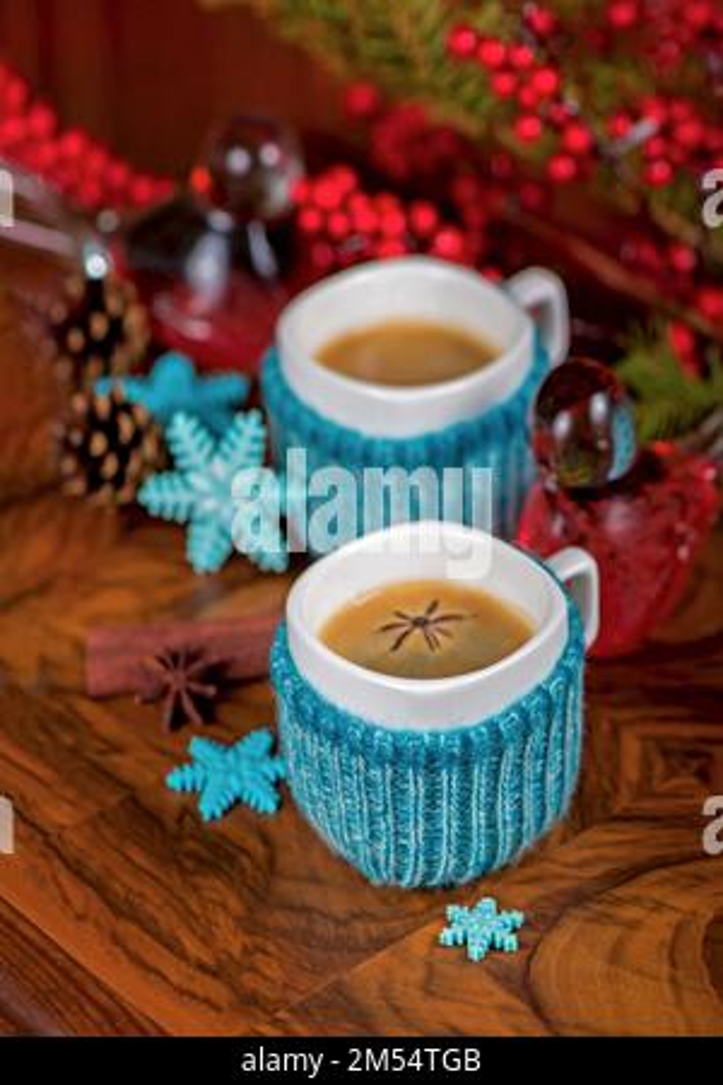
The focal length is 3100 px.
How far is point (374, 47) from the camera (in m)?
1.09
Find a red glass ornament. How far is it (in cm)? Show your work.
Position in the image: (225, 244)
Edge pixels: (181, 348), (275, 124)
Size in the image = √((275 - 181)² + (348 - 124)²) = 243 px
True size ≈ 8.9 cm
Distance from the camera = focal length · true size / size in the image = 3100 · 8.9 / 243 = 113.5 cm
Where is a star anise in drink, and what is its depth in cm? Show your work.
Position in the image: (422, 625)
Edge pixels: (379, 630), (468, 616)
Size in the image = √((468 - 379)² + (630 - 616)²) = 90 px
True size ≈ 2.7 cm
Distance from the camera = focal length · true size / size in the image = 3100 · 2.7 / 90 = 93.0 cm
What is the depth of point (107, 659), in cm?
98.3
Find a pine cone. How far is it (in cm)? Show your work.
Position in the image: (97, 329)
Edge pixels: (78, 386), (114, 276)
Size in the image = √((114 - 78)² + (386 - 276)²) = 116 px
True size ≈ 4.1 cm
Distance from the camera = focal length · true size / size in the image = 3100 · 4.1 / 116 = 109.6 cm
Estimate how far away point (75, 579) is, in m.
1.03
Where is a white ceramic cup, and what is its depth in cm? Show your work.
Position in the image: (437, 565)
Edge pixels: (290, 640), (596, 601)
Size in the image = √((596 - 290)² + (640 - 601)²) = 308 px
True size ≈ 9.1 cm
Distance from the camera = focal length · true size / size in the image = 3100 · 9.1 / 308 = 91.6 cm
